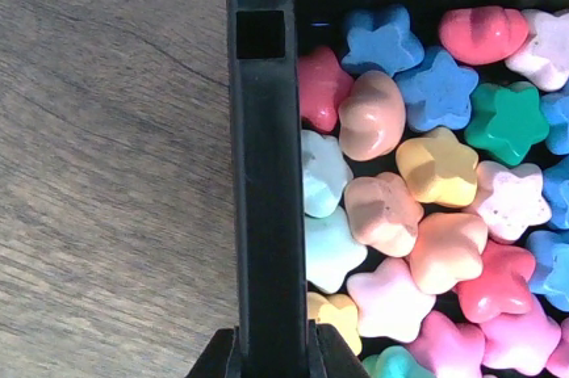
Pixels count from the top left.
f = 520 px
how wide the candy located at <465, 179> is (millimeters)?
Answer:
~20 mm
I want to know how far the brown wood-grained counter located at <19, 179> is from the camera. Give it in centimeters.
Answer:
~14.7 cm
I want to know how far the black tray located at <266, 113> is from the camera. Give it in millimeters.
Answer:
~73 mm
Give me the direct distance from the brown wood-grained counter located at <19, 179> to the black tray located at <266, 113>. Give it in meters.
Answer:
~0.104 m
